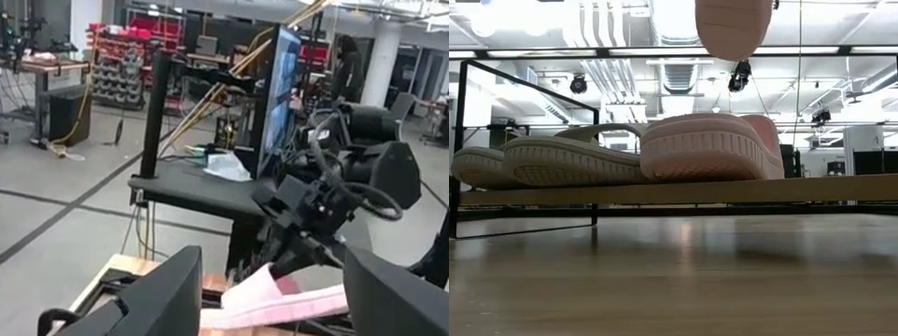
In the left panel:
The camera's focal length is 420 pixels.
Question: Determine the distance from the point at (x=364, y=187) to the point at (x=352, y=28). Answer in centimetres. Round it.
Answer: 526 centimetres

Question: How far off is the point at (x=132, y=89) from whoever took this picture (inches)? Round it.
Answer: 221 inches

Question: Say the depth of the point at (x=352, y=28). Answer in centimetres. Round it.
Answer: 520 centimetres

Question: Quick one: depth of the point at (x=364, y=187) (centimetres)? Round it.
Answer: 46 centimetres

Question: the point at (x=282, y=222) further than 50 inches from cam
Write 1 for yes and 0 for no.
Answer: 0

